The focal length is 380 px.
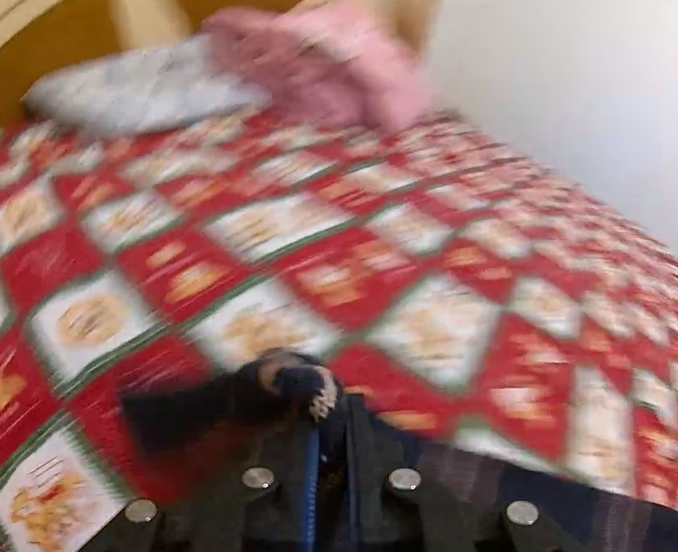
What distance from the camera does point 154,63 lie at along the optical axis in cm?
66.8

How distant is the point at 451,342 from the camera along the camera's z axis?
0.313 metres

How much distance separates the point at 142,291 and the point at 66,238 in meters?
0.119

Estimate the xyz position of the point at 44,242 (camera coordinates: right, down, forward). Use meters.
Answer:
(-0.279, -0.039, 0.282)

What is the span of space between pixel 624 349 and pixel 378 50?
84.1cm

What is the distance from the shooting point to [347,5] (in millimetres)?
1010

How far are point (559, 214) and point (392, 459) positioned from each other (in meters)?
0.827

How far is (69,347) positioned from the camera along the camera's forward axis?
0.696ft

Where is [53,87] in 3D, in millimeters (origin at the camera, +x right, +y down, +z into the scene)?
(-530, -372, 501)

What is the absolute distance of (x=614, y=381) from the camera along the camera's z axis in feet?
1.085

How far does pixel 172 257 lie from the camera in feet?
1.015

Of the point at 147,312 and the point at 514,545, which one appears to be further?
the point at 147,312

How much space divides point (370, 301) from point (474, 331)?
0.101 meters

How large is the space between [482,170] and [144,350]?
0.775 meters

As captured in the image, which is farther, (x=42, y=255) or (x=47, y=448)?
(x=42, y=255)

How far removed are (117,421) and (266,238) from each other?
0.227m

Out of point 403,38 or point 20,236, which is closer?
point 20,236

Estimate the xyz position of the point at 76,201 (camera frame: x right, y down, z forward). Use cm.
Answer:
(-28.9, -8.9, 34.3)

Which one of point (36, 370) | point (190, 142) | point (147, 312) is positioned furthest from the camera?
point (190, 142)

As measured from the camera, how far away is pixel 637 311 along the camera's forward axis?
0.488 metres

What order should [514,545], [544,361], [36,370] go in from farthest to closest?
[544,361], [36,370], [514,545]

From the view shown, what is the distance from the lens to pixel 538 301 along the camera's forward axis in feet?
1.334

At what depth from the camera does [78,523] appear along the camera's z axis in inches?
5.25
